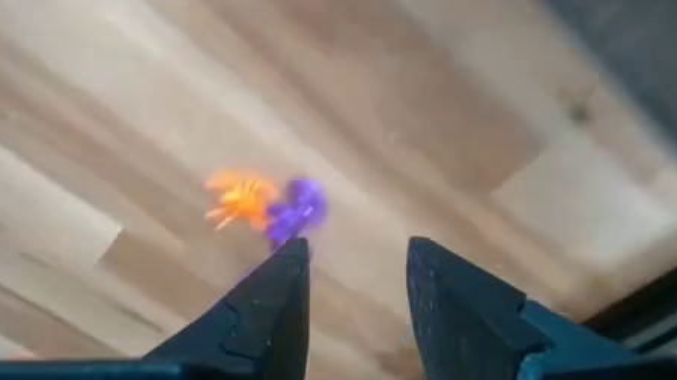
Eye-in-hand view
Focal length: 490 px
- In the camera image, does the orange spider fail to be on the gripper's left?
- no
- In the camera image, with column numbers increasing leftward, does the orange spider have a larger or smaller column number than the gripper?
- larger
